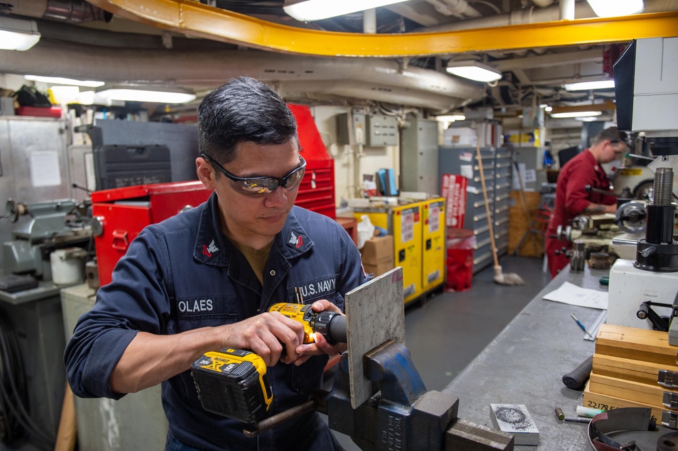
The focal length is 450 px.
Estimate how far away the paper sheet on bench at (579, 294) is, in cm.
212.7
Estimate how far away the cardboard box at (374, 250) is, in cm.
380.7
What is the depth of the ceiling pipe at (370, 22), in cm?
291.8
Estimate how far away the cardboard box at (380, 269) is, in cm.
383.2
